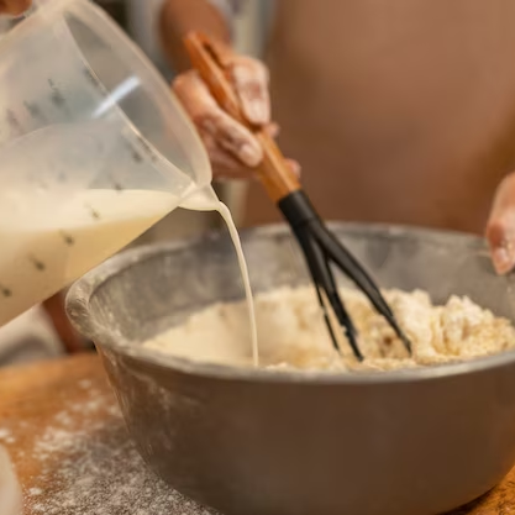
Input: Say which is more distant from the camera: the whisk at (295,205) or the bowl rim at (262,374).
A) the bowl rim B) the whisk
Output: B)
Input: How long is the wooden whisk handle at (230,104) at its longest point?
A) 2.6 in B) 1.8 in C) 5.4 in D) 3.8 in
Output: C)
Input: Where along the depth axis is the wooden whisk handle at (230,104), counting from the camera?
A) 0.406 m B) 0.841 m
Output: B)
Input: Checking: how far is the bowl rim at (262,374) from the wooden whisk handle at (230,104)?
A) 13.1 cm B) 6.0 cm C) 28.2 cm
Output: C)
